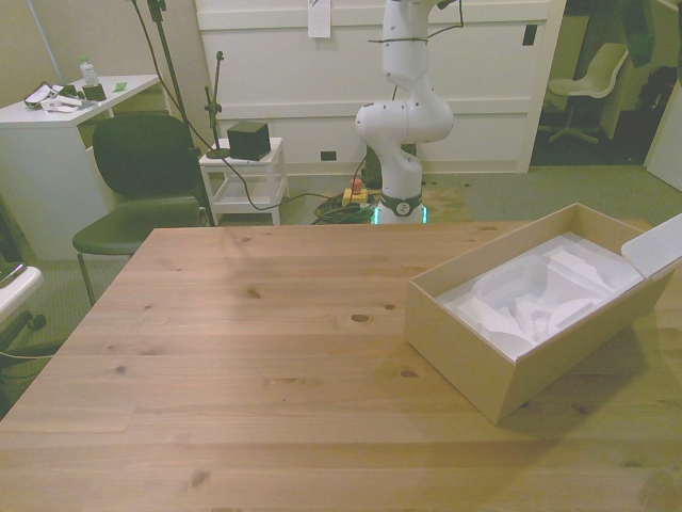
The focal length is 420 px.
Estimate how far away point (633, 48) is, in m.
0.45
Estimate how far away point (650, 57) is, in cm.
43.5
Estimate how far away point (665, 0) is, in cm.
48.7
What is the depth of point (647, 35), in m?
0.43
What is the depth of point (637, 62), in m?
0.45
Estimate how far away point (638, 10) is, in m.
0.44
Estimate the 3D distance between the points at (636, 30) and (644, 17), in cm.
1.2
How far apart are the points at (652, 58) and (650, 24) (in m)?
0.04
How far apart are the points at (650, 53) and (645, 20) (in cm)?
3.5
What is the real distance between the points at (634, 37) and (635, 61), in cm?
2.4
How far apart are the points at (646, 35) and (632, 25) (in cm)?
2.1
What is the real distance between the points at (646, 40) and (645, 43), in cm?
0.3
